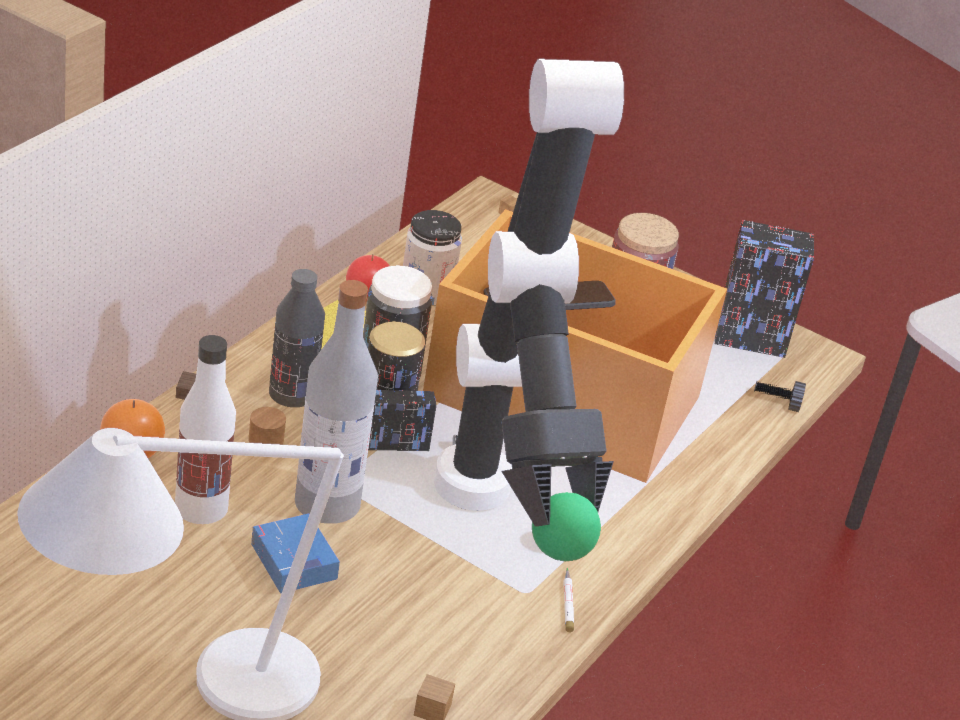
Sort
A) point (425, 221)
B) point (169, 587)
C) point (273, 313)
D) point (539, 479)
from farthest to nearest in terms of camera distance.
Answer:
1. point (273, 313)
2. point (425, 221)
3. point (169, 587)
4. point (539, 479)

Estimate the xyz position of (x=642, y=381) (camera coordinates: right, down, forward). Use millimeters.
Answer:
(189, 25, 2300)

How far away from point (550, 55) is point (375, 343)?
2.658 metres

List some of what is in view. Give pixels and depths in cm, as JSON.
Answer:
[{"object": "box", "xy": [282, 549], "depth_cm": 215.5}, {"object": "cylinder", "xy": [267, 426], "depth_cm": 231.0}]

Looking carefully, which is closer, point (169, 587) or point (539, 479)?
point (539, 479)

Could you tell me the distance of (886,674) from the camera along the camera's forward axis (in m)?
3.282

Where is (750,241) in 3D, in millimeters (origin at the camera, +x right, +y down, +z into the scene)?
(347, -152, 2537)

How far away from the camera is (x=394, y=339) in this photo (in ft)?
7.645

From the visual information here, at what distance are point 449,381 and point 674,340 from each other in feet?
0.963

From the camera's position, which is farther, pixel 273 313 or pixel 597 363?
pixel 273 313

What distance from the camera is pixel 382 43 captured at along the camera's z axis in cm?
274.5

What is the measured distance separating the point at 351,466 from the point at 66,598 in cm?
34.1

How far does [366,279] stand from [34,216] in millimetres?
482

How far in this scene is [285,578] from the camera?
83.77 inches

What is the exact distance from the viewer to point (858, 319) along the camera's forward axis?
4.117 m

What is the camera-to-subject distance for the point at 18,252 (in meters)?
2.244

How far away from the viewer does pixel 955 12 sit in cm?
505.7

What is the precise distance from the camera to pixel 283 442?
234.1cm
